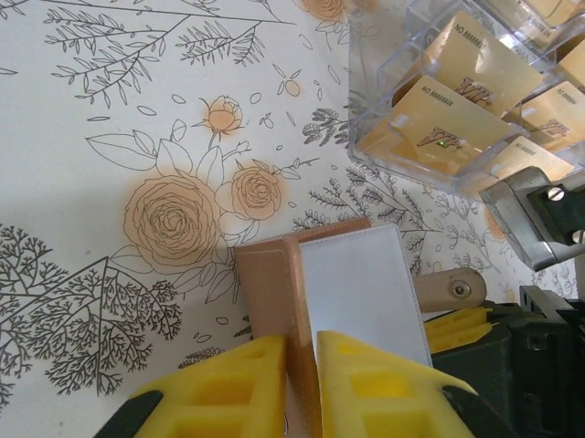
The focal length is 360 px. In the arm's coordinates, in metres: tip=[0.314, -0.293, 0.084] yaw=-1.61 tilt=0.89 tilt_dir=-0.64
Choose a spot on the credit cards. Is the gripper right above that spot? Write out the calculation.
Credit cards: at (448, 123)
Where the gripper would land: (302, 349)
Gap right in the image ≈ 0.123 m
Gap up in the image ≈ 0.113 m
Image right, in the arm's axes = (cos(yaw), sin(yaw)) = (cos(-1.61), sin(-1.61)) = (-0.039, -0.999)
Image up, in the arm's axes = (-sin(yaw), cos(yaw)) = (0.999, -0.039)
Move = gap right * image right + gap up * image up = 0.123 * (-0.039, -0.999) + 0.113 * (0.999, -0.039) = (0.108, -0.127) m
New position = tip + move = (0.314, -0.293) + (0.108, -0.127) = (0.422, -0.420) m
Length of the move = sqrt(0.108^2 + (-0.127)^2) = 0.167 m
Lined up (within 0.02 m)? 0.167 >= 0.02, so no
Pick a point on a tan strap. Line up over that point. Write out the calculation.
Tan strap: at (452, 289)
Where the gripper would land: (302, 349)
Gap right in the image ≈ 0.115 m
Gap up in the image ≈ 0.019 m
Image right, in the arm's axes = (cos(yaw), sin(yaw)) = (cos(-1.61), sin(-1.61)) = (-0.039, -0.999)
Image up, in the arm's axes = (-sin(yaw), cos(yaw)) = (0.999, -0.039)
Move = gap right * image right + gap up * image up = 0.115 * (-0.039, -0.999) + 0.019 * (0.999, -0.039) = (0.014, -0.116) m
New position = tip + move = (0.314, -0.293) + (0.014, -0.116) = (0.328, -0.409) m
Length of the move = sqrt(0.014^2 + (-0.116)^2) = 0.117 m
Already lined up (within 0.02 m)? 0.117 >= 0.02, so no
